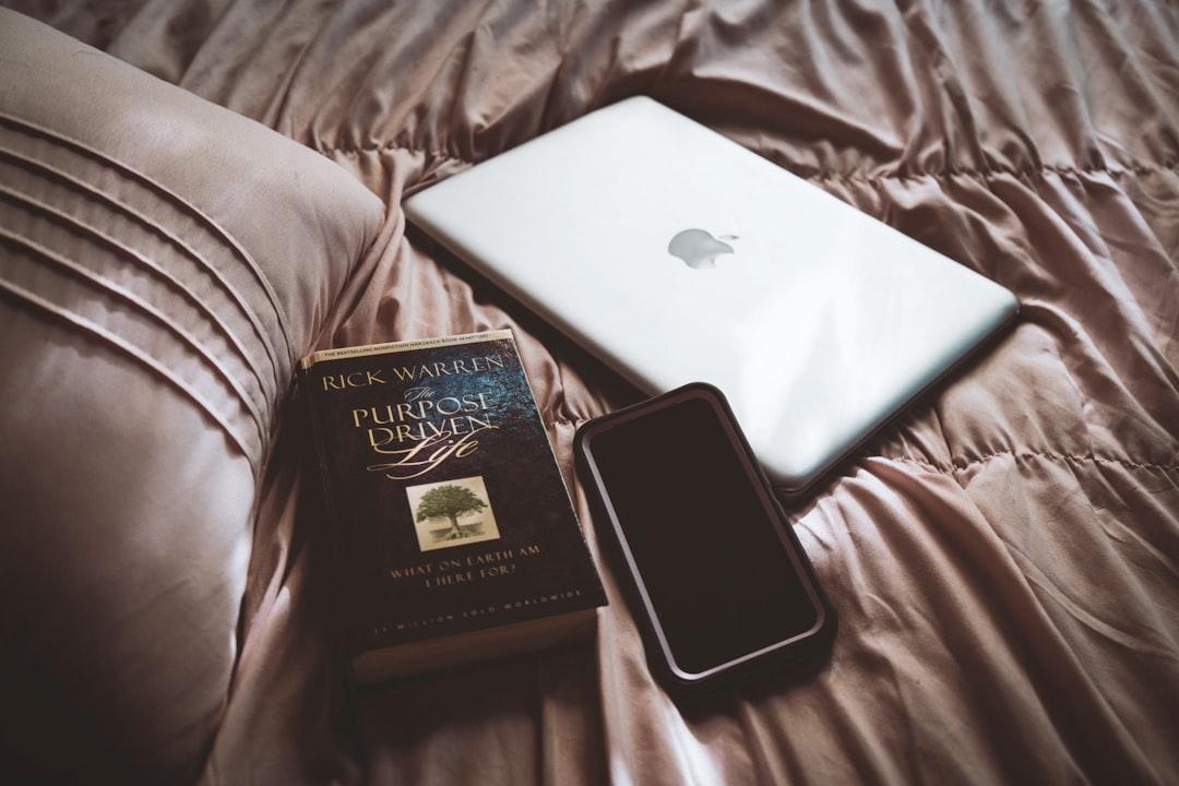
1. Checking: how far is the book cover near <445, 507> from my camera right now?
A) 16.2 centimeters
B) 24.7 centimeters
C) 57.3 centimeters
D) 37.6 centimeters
C
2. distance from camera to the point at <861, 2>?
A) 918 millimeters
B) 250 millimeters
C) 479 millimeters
A
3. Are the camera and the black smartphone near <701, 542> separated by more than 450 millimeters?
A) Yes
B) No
A
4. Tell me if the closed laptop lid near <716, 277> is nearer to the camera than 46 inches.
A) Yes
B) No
A
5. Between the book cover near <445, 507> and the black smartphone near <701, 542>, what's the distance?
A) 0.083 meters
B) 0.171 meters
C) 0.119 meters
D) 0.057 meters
C
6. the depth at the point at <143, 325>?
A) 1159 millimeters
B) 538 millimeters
B
